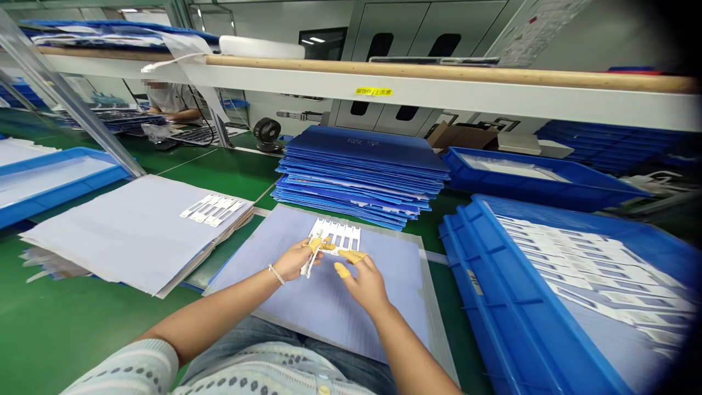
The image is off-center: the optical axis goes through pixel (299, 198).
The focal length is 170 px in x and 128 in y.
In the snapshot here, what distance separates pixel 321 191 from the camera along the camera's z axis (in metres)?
0.611

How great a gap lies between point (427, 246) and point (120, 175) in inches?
72.81

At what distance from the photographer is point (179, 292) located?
96.6 cm

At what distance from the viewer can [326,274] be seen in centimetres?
43.5

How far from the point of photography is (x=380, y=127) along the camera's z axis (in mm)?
1312

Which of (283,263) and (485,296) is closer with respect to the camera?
(283,263)

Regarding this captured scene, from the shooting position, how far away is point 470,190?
82.0 cm

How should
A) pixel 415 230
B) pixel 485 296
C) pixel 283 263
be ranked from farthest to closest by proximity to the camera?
pixel 415 230, pixel 485 296, pixel 283 263

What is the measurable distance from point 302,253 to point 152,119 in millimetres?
1551

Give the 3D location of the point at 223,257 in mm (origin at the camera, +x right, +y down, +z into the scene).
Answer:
(-211, 219, 477)

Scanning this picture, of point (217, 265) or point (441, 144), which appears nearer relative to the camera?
point (217, 265)

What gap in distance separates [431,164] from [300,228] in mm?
461

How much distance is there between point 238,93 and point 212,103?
330.9 cm

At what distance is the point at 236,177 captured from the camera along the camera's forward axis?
1.219 metres

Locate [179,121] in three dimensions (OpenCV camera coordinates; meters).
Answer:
(-1.006, -0.851, 1.440)

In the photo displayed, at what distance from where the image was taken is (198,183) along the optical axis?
1.128 metres

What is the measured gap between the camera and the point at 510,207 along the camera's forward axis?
1.663 ft

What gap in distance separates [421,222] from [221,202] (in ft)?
4.855

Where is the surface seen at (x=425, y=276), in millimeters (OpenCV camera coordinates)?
(338, 281, 459)

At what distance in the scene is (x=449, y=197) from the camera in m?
1.191

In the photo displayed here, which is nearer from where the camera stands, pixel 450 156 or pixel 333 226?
pixel 333 226

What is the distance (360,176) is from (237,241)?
0.469 m

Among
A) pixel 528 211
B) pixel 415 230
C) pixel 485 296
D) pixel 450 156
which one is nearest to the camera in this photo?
pixel 485 296
